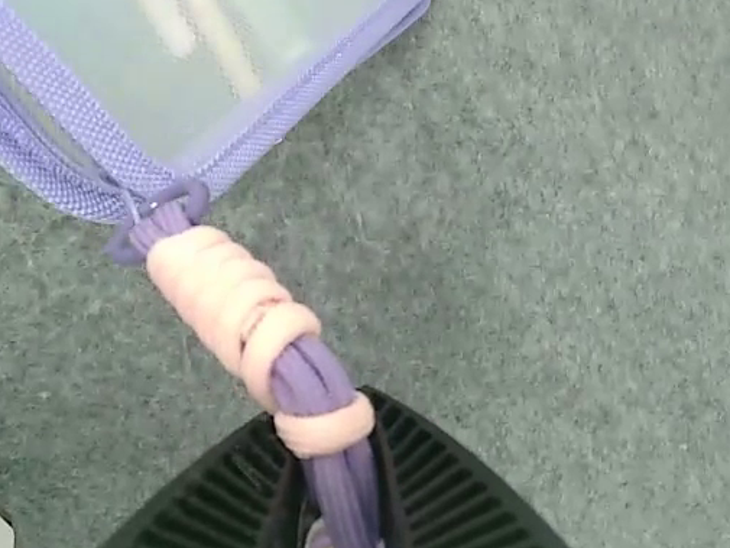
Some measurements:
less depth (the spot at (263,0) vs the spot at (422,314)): The spot at (263,0)
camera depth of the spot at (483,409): 14 in
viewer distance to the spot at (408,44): 12 in
